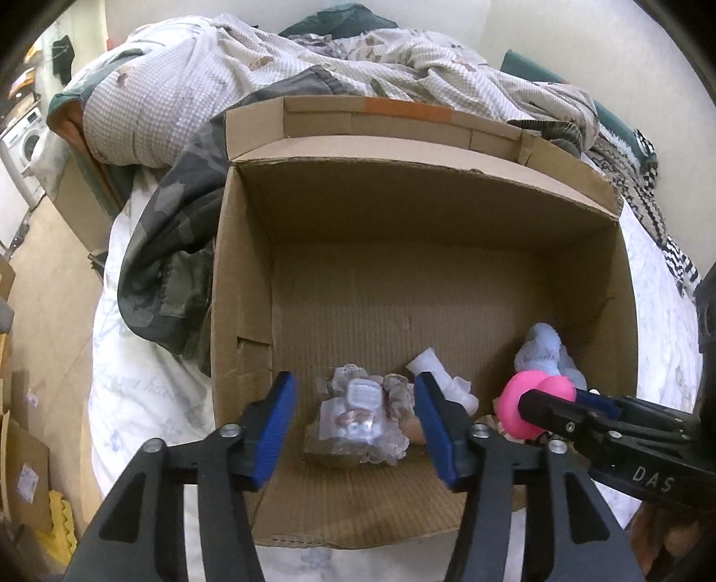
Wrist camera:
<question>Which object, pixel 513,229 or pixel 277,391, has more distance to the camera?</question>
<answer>pixel 513,229</answer>
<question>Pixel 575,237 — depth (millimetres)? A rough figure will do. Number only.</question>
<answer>186</answer>
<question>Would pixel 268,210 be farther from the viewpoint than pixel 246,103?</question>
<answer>no</answer>
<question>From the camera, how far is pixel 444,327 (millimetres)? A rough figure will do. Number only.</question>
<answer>217</answer>
